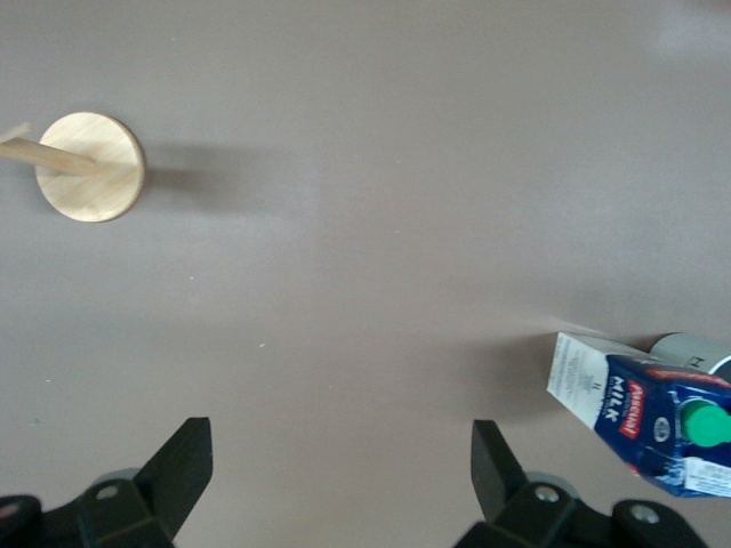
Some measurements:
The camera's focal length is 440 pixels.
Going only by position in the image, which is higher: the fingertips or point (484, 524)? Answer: the fingertips
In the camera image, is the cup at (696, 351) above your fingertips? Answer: yes
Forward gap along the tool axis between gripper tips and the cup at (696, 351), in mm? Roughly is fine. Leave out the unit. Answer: 273
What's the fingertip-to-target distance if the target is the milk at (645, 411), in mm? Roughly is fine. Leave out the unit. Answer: 290
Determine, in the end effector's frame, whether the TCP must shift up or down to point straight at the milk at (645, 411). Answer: down
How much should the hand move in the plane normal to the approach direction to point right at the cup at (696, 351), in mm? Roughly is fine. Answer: right: 337 and down: 34
